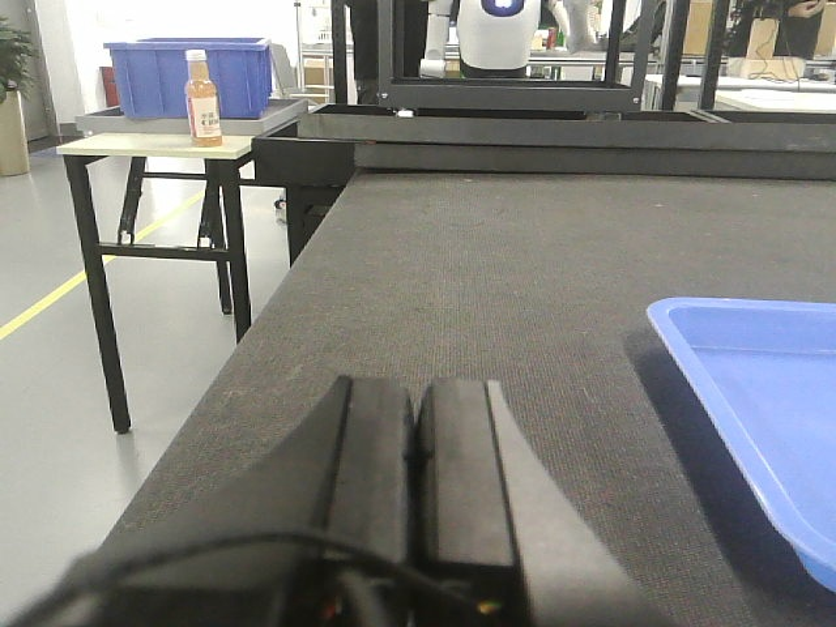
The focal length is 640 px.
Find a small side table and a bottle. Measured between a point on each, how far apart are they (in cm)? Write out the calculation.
Small side table: at (150, 146), depth ≈ 126.0 cm
Bottle: at (203, 98), depth ≈ 118.3 cm
Difference across the image ≈ 14.4 cm
Depth difference = 126.0 − 118.3 = 7.7 cm
Total distance = √(difference across the image² + depth difference²) = √(14.4² + 7.7²) = 16.3 cm
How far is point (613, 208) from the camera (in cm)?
82.1
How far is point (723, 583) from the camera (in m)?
0.270
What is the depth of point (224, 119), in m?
1.324
